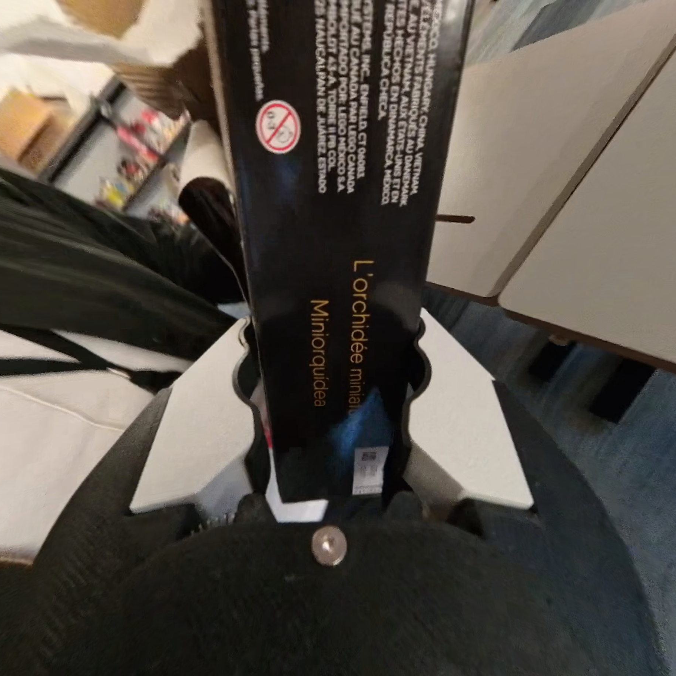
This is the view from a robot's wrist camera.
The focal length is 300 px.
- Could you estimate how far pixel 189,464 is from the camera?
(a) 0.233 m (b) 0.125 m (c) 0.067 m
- (c)
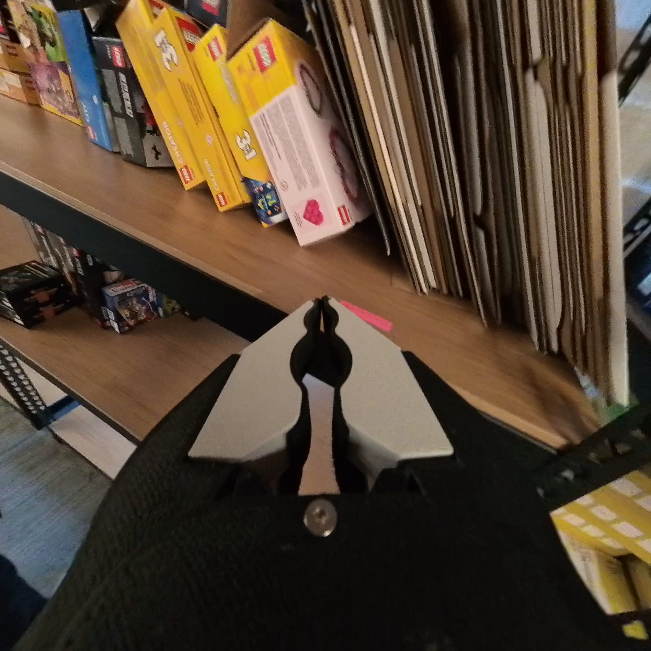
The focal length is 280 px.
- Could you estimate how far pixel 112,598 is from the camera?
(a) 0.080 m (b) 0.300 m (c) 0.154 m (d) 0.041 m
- (d)
